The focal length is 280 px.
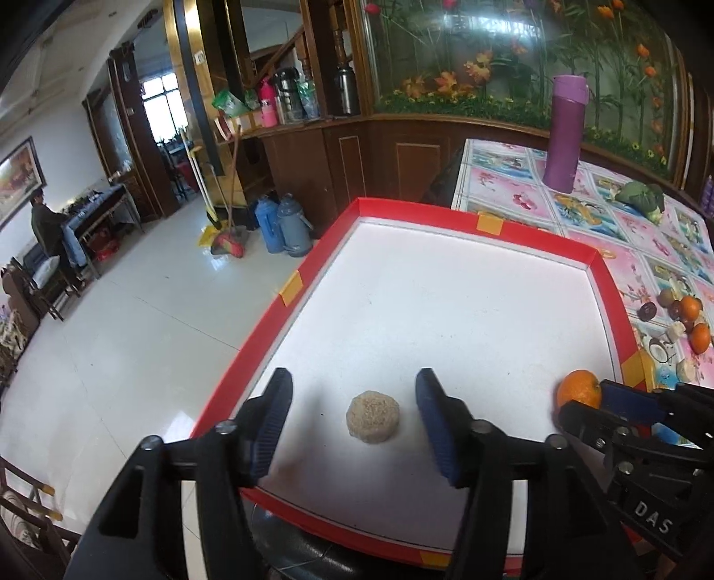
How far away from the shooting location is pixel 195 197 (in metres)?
3.024

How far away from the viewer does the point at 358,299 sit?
8.06 inches

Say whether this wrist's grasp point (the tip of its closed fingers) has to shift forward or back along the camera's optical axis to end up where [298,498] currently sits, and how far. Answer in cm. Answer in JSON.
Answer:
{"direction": "back", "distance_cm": 1.8}

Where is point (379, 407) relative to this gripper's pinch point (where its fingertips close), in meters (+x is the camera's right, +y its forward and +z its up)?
(0.012, -0.011, -0.013)

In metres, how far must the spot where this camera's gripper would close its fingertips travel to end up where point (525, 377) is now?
0.111

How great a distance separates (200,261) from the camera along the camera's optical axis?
1.817 meters

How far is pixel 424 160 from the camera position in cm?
123.7

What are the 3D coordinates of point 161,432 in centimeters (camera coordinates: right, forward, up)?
(-86.3, 90.5, -58.1)

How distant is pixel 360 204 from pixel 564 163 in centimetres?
38.5

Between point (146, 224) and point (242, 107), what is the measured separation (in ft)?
8.324

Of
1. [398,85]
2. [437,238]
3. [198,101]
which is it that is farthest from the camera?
[198,101]

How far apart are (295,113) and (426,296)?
5.388 feet

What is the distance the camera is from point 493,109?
3.128 ft

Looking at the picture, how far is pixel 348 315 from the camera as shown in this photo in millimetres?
194

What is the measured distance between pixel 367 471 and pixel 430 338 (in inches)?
3.65

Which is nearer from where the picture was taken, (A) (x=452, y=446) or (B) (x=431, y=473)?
(A) (x=452, y=446)

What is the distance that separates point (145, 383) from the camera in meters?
1.096

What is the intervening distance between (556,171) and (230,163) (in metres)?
1.871

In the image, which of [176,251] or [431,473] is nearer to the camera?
[431,473]

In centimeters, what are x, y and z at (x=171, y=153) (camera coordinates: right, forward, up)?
(-247.5, 271.6, 201.0)

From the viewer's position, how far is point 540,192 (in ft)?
1.170

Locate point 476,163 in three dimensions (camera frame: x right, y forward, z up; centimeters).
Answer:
(22.4, 42.4, 25.5)

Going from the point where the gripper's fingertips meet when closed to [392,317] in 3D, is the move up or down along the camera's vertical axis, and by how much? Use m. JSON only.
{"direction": "up", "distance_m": 0.024}

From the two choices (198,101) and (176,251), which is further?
(176,251)

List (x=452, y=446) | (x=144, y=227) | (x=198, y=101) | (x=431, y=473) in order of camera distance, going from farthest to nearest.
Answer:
(x=144, y=227) → (x=198, y=101) → (x=431, y=473) → (x=452, y=446)

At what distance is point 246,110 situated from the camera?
133.9 cm

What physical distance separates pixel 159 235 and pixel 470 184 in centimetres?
312.6
